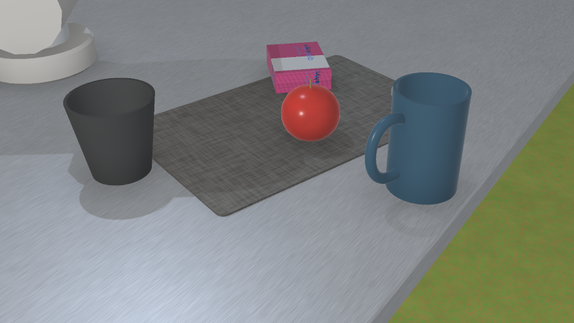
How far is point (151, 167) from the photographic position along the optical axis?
64.1 centimetres

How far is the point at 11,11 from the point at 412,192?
0.516m

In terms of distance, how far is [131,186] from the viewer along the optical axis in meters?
0.615

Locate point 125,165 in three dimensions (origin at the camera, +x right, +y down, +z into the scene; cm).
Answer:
(-15.0, 0.4, 60.4)

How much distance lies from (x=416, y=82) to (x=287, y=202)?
159 mm

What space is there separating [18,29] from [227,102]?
0.269 meters

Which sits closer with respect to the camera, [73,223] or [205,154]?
[73,223]

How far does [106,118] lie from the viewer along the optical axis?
0.566 meters

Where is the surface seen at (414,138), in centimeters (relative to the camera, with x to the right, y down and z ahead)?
(10.8, -1.9, 55.4)

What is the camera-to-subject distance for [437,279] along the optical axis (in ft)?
5.545

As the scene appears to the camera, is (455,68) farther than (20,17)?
Yes

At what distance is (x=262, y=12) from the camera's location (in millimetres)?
1025

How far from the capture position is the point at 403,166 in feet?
1.885

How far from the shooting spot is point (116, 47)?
908 mm

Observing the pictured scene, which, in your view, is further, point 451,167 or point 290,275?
point 451,167

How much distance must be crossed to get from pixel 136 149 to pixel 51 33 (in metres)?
0.274

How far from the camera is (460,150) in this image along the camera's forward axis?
571 millimetres
